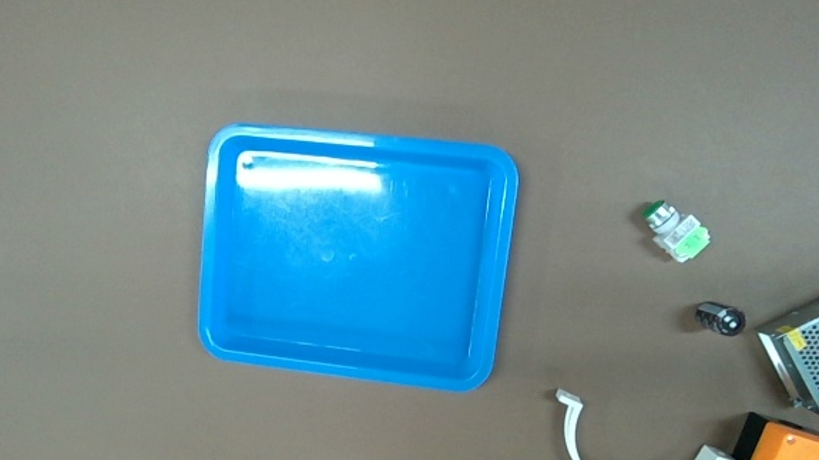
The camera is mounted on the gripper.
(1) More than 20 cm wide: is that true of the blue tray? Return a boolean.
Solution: true
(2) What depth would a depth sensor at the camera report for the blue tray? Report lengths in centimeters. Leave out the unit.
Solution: 62.6
